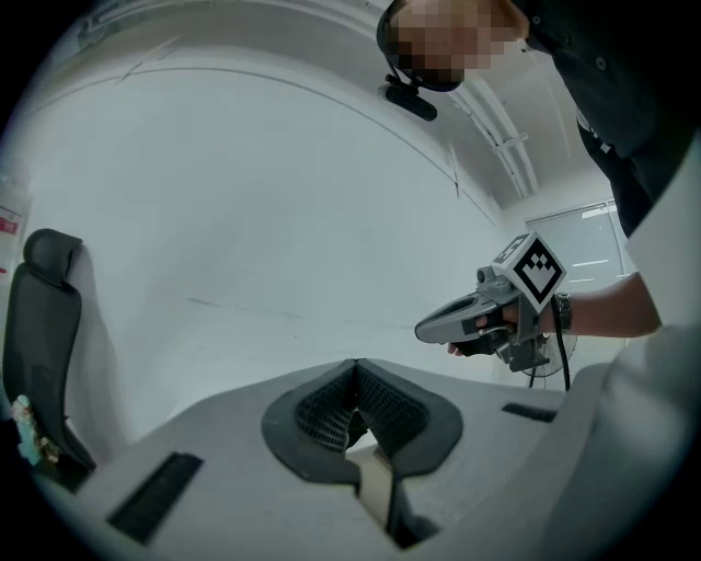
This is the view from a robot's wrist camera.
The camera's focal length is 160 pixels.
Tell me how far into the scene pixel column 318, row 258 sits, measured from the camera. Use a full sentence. The estimated depth of pixel column 318, row 258 from the camera is 21 in.
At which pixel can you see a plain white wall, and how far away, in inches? column 273, row 209, 19 in
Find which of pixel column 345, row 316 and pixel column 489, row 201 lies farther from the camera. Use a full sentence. Comparing pixel column 345, row 316 with pixel column 489, row 201, the object at greater depth is pixel column 489, row 201.
